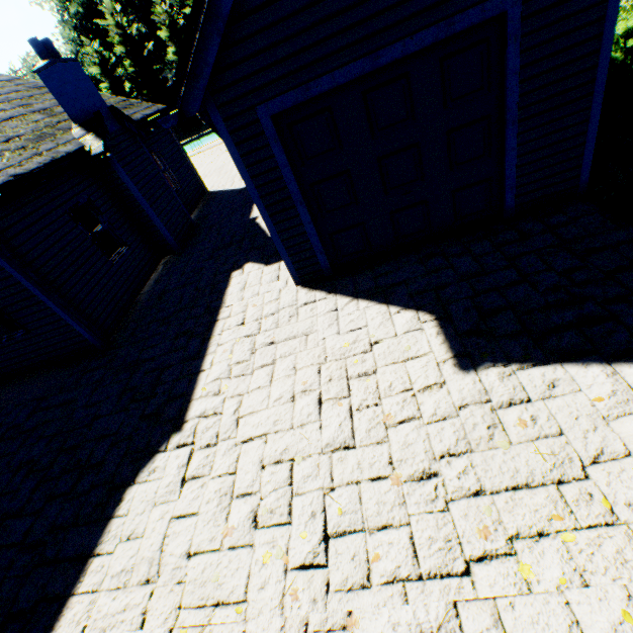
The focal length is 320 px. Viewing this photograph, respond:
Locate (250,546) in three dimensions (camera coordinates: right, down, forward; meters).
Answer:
(-0.67, 2.32, 3.27)

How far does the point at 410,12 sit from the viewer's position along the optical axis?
12.9 ft

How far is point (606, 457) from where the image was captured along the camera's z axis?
2.77m

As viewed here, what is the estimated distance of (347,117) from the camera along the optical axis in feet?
15.3

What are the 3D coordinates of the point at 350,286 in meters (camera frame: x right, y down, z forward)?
(0.61, -0.54, 5.85)

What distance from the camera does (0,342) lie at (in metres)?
7.23

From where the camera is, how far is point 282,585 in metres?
2.92

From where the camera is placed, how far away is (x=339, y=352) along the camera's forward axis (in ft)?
15.7

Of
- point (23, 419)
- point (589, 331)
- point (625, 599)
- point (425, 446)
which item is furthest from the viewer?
point (23, 419)

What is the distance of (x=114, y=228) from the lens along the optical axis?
8870 millimetres

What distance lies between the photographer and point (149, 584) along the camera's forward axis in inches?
132

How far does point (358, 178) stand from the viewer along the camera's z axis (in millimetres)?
5227

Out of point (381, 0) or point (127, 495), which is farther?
point (127, 495)

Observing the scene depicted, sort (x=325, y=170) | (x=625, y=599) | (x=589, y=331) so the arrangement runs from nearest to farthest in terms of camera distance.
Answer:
(x=625, y=599) → (x=589, y=331) → (x=325, y=170)

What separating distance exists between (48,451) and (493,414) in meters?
6.87

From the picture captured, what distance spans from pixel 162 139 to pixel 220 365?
1144 cm

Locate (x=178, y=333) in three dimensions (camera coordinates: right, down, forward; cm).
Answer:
(-290, 35, 681)

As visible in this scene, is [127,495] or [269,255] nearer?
[127,495]

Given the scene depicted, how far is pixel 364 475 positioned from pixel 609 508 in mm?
1991

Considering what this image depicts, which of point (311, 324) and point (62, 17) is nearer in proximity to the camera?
point (311, 324)

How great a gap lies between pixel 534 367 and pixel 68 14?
70.1 meters

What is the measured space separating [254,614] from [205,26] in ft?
19.4

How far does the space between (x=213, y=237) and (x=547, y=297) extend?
9.10 metres
